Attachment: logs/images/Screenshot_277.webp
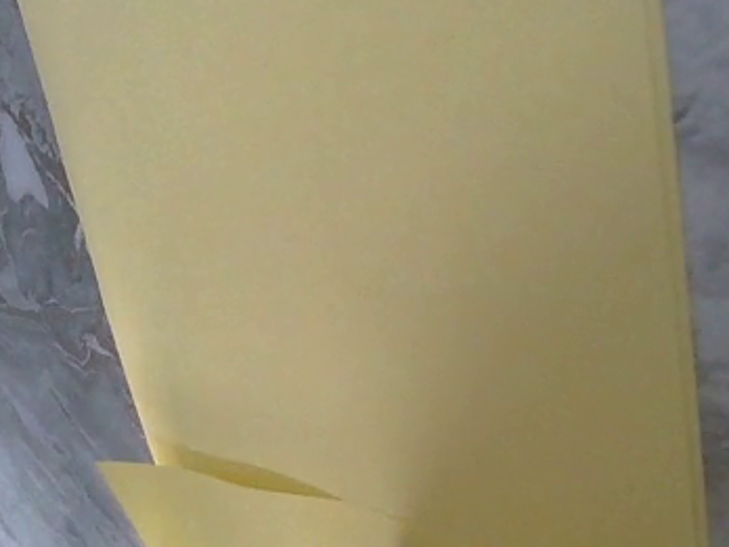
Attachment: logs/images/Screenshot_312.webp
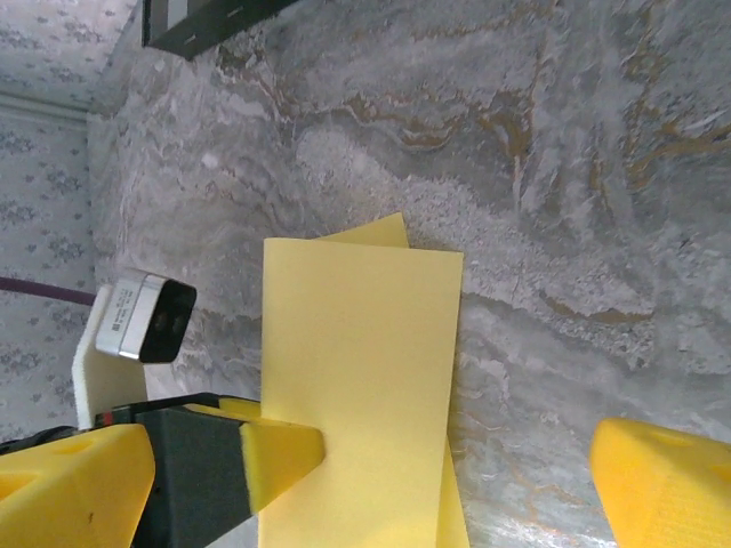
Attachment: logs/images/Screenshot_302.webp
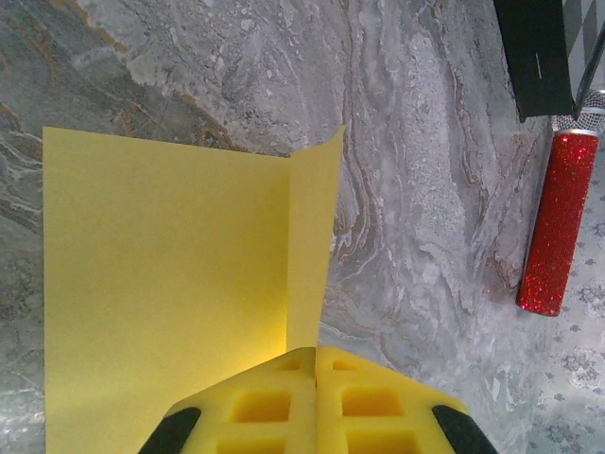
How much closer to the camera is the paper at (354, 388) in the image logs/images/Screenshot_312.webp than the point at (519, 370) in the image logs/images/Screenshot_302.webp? 249 millimeters.
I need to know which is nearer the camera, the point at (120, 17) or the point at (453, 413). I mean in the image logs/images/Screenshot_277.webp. The point at (453, 413).
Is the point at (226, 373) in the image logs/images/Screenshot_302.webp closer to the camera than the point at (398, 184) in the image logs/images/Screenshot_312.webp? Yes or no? Yes.
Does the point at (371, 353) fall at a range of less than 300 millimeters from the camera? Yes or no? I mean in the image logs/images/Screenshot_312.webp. Yes.
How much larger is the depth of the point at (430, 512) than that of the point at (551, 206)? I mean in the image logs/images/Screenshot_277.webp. 23 millimeters.
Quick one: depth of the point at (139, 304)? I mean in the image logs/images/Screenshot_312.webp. 209 millimeters.
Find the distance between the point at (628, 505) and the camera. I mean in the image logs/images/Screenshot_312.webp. 82 millimeters.
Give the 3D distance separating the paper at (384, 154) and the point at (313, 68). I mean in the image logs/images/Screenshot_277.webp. 12 millimeters.
